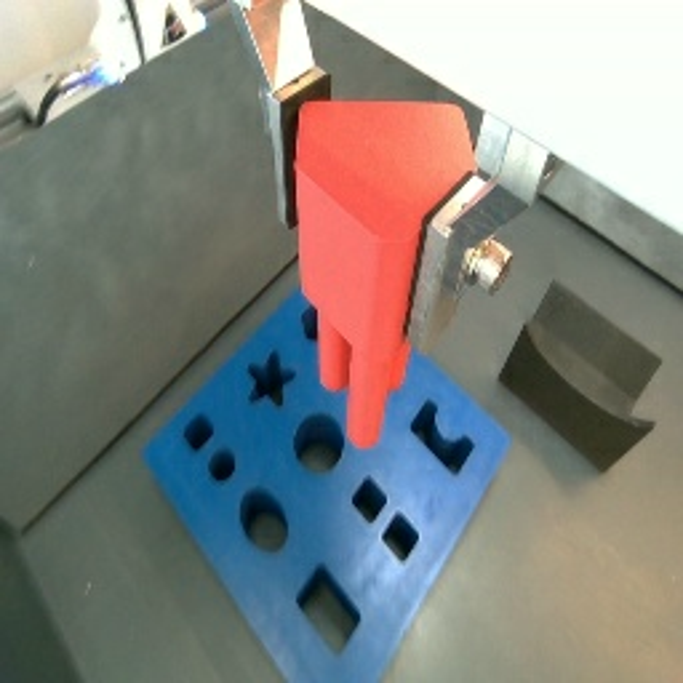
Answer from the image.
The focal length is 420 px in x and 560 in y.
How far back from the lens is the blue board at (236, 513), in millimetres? 336 mm
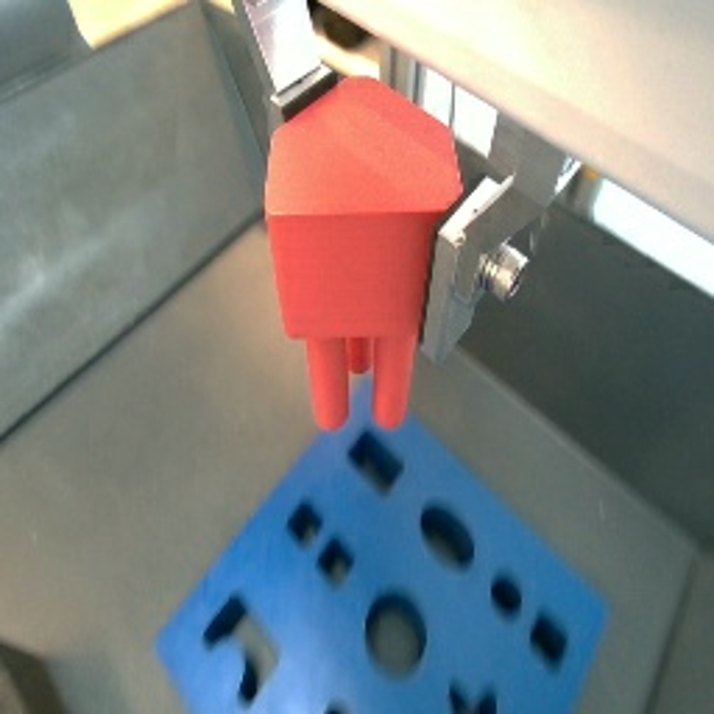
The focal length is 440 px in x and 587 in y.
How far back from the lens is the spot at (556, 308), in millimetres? 365 mm
